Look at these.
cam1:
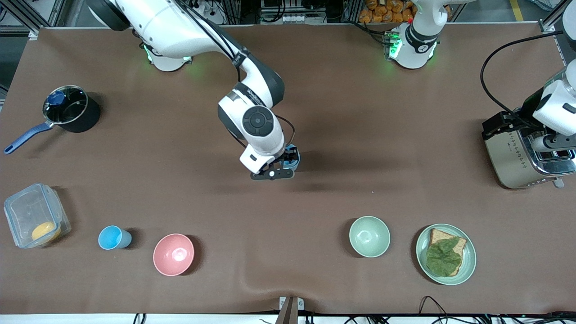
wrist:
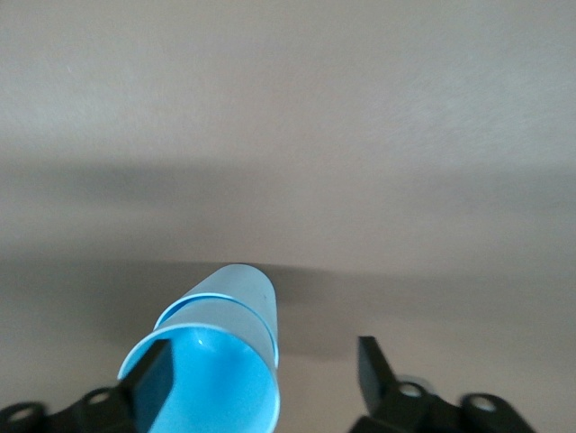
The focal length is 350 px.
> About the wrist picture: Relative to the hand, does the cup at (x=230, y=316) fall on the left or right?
left
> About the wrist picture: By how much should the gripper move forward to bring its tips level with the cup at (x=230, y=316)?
7 mm
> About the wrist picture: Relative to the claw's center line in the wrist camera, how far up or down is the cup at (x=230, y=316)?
up 11 mm
